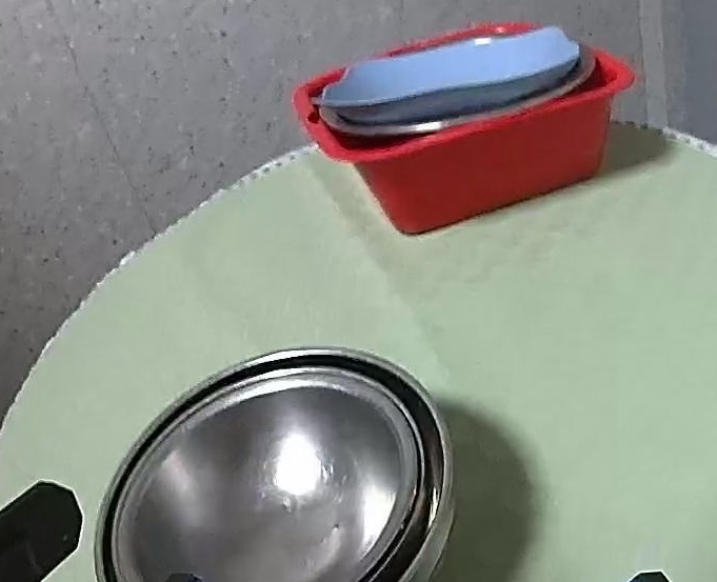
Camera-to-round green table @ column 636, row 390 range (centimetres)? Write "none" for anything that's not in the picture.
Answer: Close to 29.5 centimeters.
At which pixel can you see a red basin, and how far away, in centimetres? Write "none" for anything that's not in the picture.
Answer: column 479, row 169, 41.5 centimeters
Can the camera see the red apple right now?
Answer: Nope.
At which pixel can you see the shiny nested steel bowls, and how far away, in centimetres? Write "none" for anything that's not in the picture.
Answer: column 277, row 512, 25.4 centimeters
